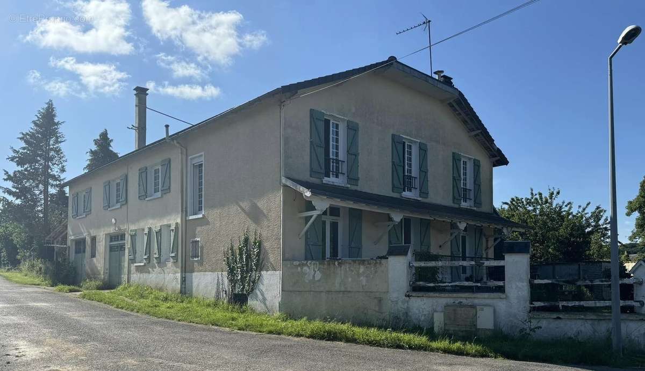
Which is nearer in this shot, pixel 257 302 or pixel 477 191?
pixel 257 302

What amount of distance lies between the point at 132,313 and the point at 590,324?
11568 millimetres

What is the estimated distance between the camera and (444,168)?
20688 mm

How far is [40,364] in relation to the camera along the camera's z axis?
28.2 ft

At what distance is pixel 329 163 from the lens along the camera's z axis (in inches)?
645

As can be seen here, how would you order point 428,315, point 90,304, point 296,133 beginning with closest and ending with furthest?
point 428,315, point 296,133, point 90,304

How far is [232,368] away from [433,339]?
440cm

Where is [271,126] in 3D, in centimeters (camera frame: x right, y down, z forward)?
(-133, -155, 1551)

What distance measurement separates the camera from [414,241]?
61.3ft

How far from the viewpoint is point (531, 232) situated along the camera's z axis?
25.8m

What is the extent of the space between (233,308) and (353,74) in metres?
7.25

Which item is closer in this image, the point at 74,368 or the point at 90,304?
the point at 74,368

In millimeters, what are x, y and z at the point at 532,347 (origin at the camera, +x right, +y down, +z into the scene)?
(3635, 2804, 10219)

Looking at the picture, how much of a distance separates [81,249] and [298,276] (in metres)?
18.0

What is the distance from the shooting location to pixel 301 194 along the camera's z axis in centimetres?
1520

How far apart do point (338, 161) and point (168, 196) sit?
6890 millimetres

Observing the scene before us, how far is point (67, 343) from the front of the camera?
10.5 m

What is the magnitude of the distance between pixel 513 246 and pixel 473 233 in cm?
1050

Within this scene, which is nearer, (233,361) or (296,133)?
(233,361)

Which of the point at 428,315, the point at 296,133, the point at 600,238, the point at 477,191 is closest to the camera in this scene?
the point at 428,315

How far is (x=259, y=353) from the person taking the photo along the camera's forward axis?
9953 millimetres

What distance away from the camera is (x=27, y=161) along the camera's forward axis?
51906 millimetres

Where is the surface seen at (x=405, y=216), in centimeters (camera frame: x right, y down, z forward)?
(228, 84, 1631)
